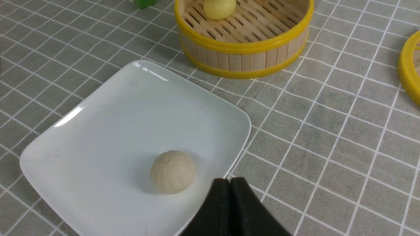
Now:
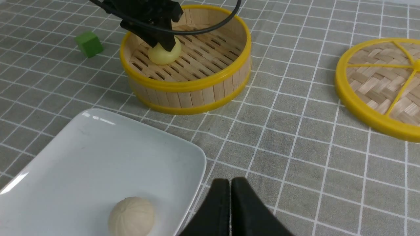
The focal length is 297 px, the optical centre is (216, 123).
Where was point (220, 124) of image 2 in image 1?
[267, 93]
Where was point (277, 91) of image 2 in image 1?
[333, 66]
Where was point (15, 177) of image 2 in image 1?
[65, 115]
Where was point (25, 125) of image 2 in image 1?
[76, 68]
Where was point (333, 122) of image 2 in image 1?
[391, 106]
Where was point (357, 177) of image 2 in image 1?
[408, 167]
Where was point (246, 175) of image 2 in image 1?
[289, 148]
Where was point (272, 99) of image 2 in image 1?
[326, 74]
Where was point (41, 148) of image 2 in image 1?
[90, 93]
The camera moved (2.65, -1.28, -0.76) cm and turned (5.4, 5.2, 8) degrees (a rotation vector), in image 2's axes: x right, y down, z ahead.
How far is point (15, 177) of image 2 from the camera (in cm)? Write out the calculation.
Same point in image 1: (65, 115)
Lens distortion: small
Without the rotation = (65, 115) rotated by (-5.4, -5.2, -8) degrees = (31, 168)
Shift in x = 31 - 15 = 16 px
Pixels from centre = 31 - 216 = -185 px
Depth = (focal length * move right - pixels from centre * move ahead) / shift = (297 * 2.65 - (-185) * (-0.76)) / 16 = (787.05 - 140.6) / 16 = 646.45 / 16 = 40.4 cm
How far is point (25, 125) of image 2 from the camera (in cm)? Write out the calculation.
Same point in image 1: (76, 68)
Lens distortion: small
Without the rotation = (76, 68) rotated by (-5.4, -5.2, -8) degrees = (38, 117)
Shift in x = 38 - 25 = 13 px
Pixels from centre = 38 - 216 = -178 px
Depth = (focal length * move right - pixels from centre * move ahead) / shift = (297 * 2.65 - (-178) * (-0.76)) / 13 = (787.05 - 135.28) / 13 = 651.77 / 13 = 50.1 cm
